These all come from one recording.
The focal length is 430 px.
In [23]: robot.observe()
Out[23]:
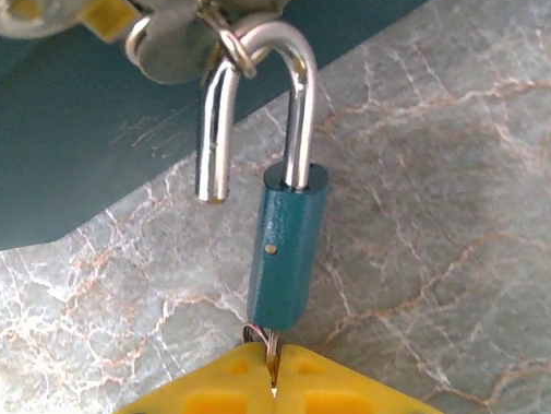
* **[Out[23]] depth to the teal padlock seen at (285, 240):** 7.7 cm
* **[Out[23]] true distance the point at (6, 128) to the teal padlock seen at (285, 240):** 4.7 cm
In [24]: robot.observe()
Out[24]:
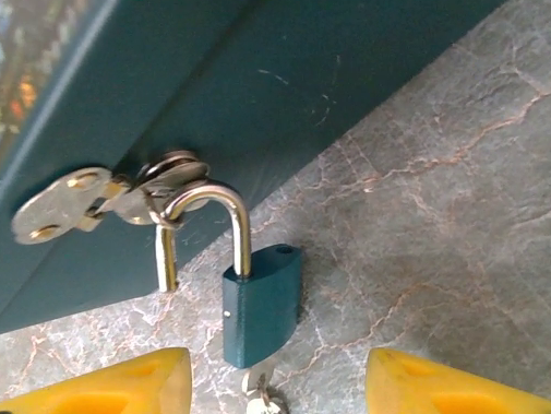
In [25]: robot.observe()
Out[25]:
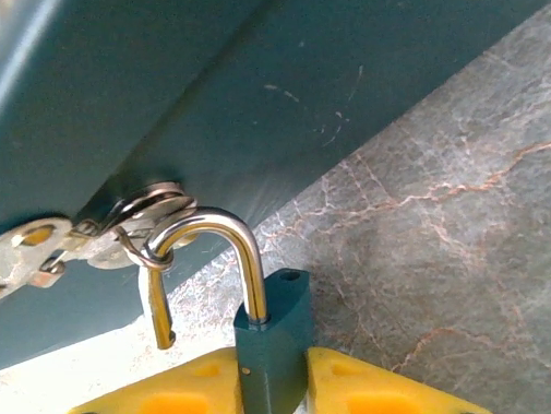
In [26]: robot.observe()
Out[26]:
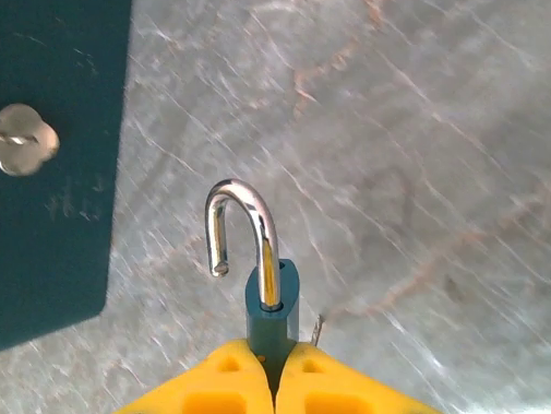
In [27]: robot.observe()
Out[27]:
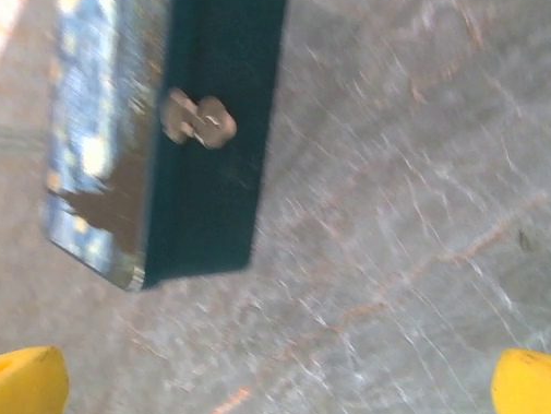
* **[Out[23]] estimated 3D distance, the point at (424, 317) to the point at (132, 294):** 7.0 cm
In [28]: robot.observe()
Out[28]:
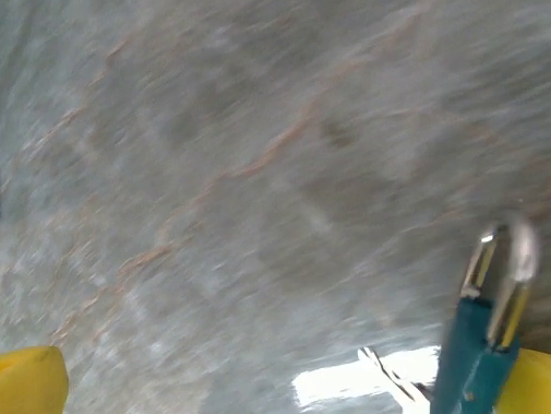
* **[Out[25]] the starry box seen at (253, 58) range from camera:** 5.1 cm
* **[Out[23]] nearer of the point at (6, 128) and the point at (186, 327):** the point at (6, 128)
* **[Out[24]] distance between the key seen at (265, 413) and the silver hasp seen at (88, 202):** 9.1 cm
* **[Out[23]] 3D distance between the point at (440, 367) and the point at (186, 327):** 5.8 cm
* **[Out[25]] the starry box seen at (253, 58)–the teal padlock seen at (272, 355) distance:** 5.5 cm
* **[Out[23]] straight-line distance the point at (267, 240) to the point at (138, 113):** 3.2 cm
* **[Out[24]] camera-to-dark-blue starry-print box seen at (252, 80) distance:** 7.1 cm
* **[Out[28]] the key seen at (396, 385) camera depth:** 11.1 cm
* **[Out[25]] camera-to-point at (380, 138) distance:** 9.1 cm
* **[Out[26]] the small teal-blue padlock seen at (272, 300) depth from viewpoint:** 8.4 cm
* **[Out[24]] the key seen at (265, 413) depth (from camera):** 13.1 cm
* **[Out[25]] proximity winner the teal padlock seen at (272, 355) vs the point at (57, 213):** the point at (57, 213)
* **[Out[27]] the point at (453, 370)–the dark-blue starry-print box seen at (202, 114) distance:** 15.9 cm
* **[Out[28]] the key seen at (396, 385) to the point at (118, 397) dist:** 11.0 cm
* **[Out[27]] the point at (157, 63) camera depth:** 18.8 cm
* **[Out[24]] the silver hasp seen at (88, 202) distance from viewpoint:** 7.2 cm
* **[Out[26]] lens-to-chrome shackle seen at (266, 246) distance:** 8.3 cm
